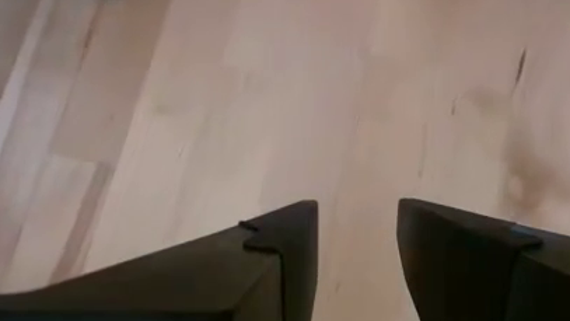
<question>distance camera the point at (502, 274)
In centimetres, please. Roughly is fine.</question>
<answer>6 cm</answer>
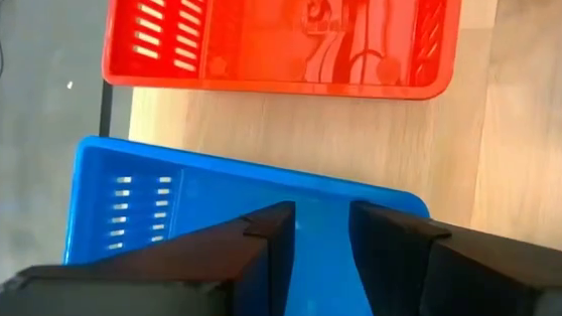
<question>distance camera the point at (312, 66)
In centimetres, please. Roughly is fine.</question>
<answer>30 cm</answer>
